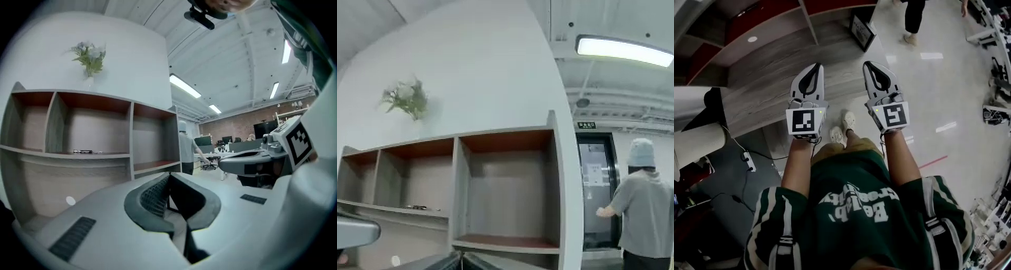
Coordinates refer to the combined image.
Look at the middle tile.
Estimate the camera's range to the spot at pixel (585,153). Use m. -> 3.114
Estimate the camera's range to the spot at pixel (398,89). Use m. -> 0.511
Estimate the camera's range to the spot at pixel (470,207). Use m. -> 0.432
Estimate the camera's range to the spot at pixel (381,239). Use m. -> 0.398
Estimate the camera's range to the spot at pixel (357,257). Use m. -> 0.347
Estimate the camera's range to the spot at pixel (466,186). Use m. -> 0.426
